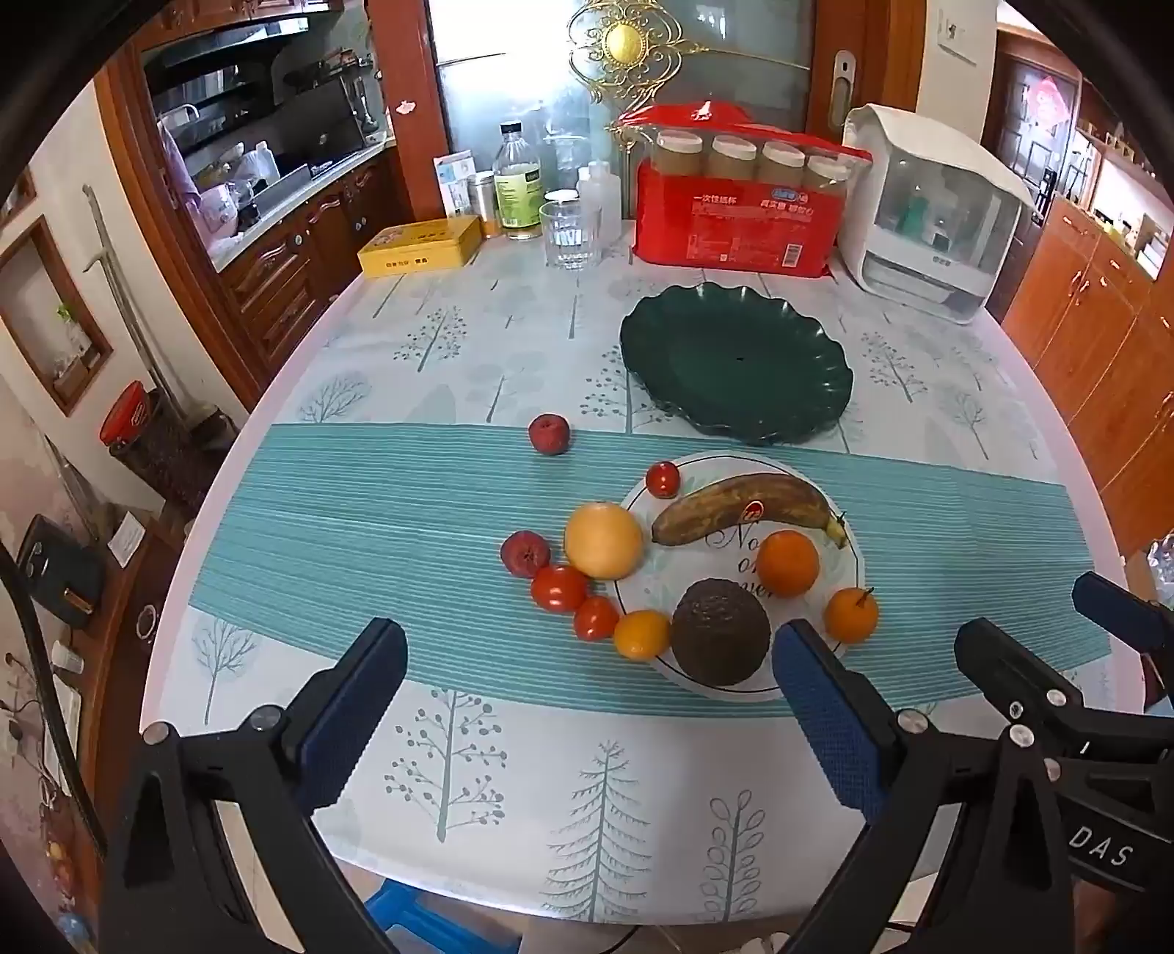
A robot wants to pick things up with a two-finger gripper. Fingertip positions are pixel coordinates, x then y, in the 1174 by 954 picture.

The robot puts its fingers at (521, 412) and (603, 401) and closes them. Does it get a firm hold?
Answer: No

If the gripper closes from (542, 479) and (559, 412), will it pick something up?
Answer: Yes

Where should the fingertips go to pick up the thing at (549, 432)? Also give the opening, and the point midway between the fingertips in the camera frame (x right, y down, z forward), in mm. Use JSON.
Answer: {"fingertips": [[519, 448], [581, 438]], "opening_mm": 54, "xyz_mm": [-29, -45, 376]}

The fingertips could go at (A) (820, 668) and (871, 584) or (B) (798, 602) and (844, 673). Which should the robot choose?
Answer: A

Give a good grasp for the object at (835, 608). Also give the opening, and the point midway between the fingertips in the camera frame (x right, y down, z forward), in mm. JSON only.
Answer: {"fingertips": [[822, 587], [865, 656]], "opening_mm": 62, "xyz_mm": [184, 88, 273]}

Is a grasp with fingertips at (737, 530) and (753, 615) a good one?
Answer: No

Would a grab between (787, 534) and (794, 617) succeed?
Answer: Yes

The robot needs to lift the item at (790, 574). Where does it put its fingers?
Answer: [[745, 543], [816, 602]]

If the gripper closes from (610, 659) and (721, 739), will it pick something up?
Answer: No

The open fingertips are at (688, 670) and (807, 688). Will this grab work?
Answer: No

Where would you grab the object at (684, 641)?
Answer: [[664, 598], [767, 680]]

